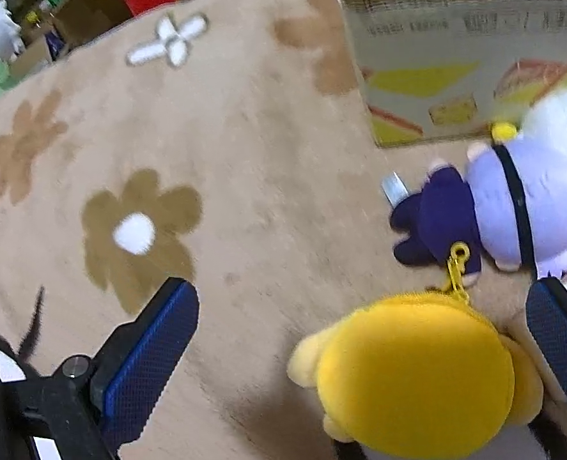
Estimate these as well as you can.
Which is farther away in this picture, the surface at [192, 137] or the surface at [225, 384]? The surface at [192, 137]
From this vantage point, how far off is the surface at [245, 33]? 0.327 meters
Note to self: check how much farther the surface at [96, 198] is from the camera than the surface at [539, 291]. 0.216 meters
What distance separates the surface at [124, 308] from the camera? 0.256 meters
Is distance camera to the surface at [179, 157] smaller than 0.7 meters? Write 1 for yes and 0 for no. 1
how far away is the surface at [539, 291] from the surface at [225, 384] 0.180 meters
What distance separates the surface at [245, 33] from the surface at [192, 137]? 0.115 meters
